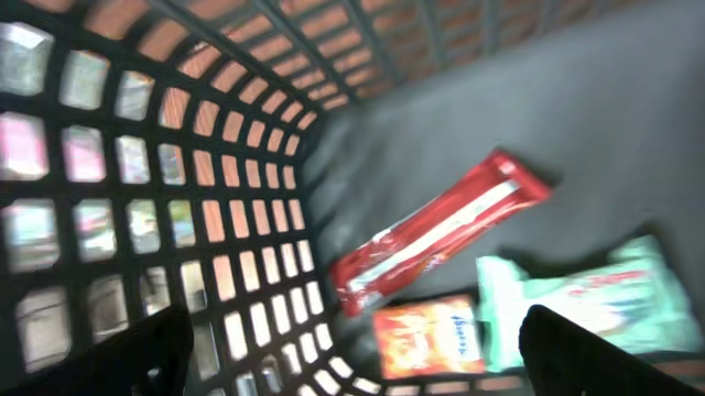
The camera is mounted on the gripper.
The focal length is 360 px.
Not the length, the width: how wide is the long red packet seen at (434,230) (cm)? It measures about 4.3 centimetres.
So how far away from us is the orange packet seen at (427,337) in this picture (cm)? I'd say 25.7 centimetres.
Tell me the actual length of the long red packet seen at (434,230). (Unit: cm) 17.3 centimetres or so.
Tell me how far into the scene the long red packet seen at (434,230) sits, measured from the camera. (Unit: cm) About 25.9 centimetres.
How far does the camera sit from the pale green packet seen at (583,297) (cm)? I'd say 22.1 centimetres.
